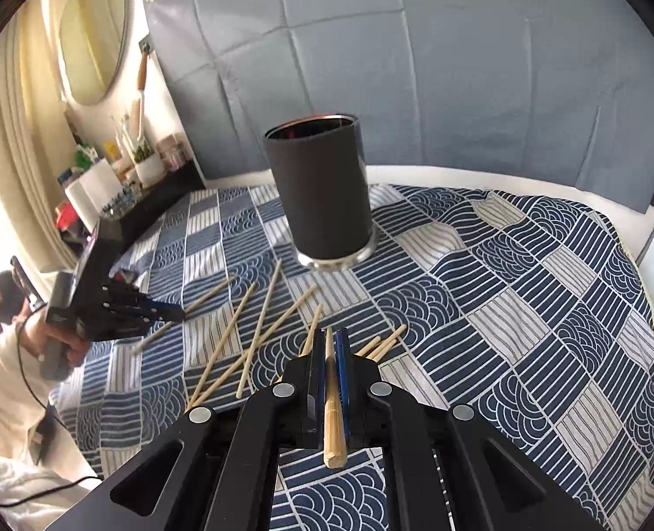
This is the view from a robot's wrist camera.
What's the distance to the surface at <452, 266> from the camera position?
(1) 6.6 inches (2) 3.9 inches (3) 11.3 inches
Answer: 3
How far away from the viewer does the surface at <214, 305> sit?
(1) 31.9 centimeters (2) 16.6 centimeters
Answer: 1
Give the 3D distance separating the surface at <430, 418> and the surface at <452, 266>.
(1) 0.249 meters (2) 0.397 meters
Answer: 1
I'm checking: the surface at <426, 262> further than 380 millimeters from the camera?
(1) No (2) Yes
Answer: 1
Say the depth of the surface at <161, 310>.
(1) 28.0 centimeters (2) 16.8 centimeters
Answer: 1
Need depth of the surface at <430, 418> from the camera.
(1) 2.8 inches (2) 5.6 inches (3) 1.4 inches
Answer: 1
